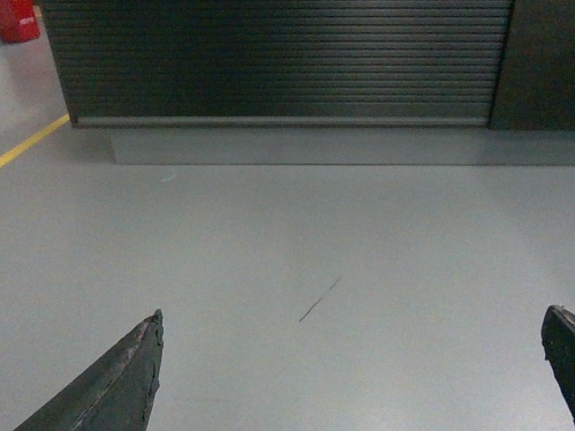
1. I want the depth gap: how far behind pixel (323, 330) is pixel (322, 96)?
~0.53 m
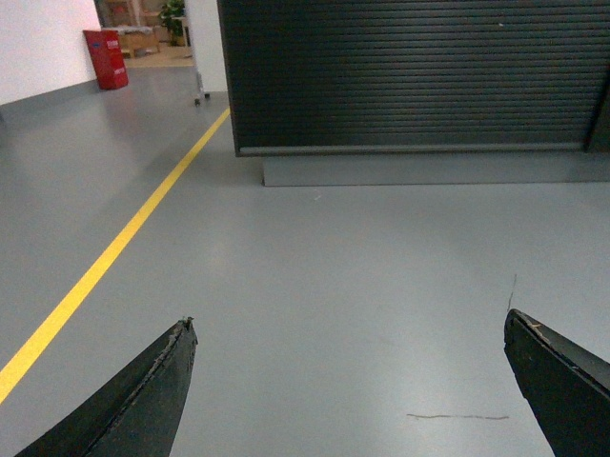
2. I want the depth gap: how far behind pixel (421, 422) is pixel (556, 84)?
~0.66 m
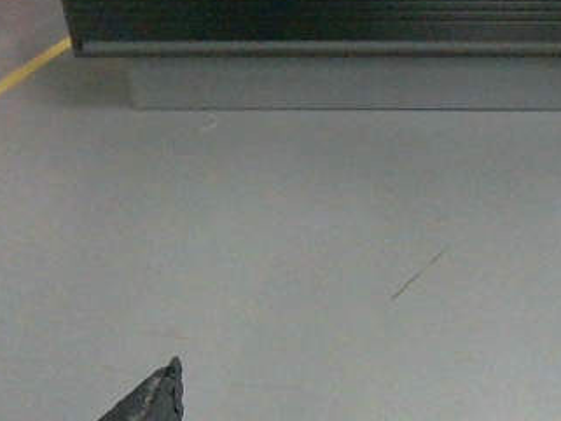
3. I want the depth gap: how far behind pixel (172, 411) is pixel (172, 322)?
~0.98 m
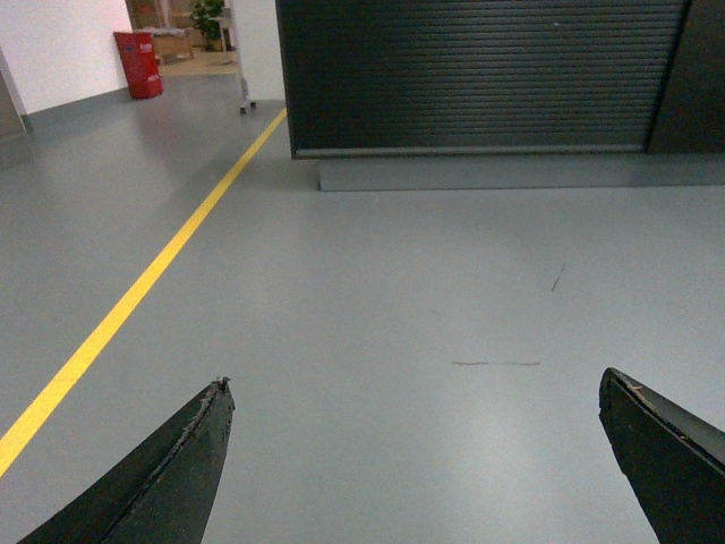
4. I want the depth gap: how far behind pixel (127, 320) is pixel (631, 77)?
~0.50 m
